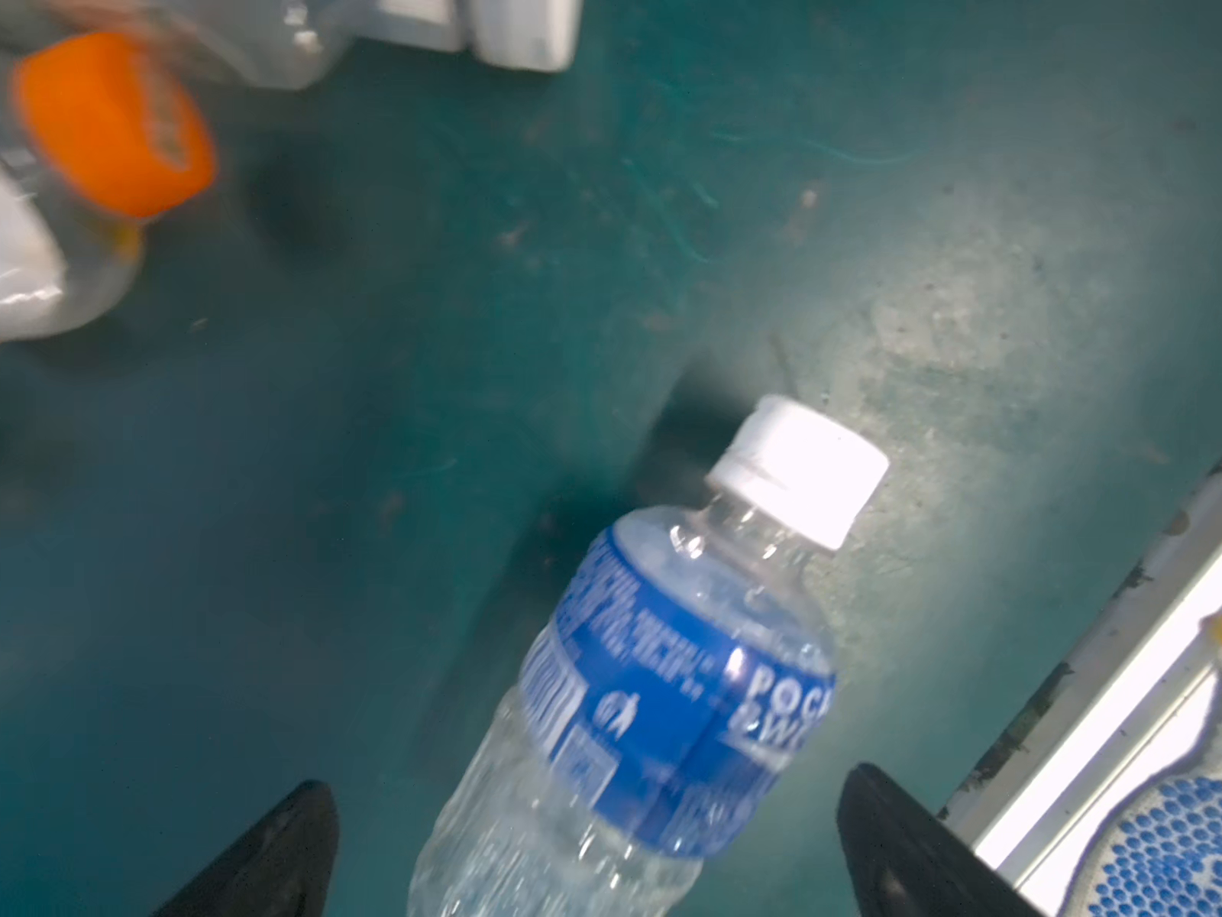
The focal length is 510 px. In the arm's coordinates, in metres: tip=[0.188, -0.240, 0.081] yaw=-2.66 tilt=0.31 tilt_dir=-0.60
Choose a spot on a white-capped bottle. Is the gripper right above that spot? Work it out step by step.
White-capped bottle: pixel (647, 715)
Where the gripper would land: (581, 736)
Offset right in the picture: about 0.014 m
Offset up in the picture: about 0.006 m
Picture right, in the arm's axes = (cos(yaw), sin(yaw)) = (cos(-2.66), sin(-2.66)) = (-0.886, -0.463)
Picture up, in the arm's axes = (-sin(yaw), cos(yaw)) = (0.463, -0.886)
Move = offset right * picture right + offset up * picture up = 0.014 * (-0.886, -0.463) + 0.006 * (0.463, -0.886) = (-0.010, -0.012) m
Target = tip + move = (0.188, -0.240) + (-0.010, -0.012) = (0.178, -0.252) m
Distance to move = sqrt((-0.010)^2 + (-0.012)^2) = 0.016 m
Lined up (within 0.02 m)? 0.016 < 0.02, so yes
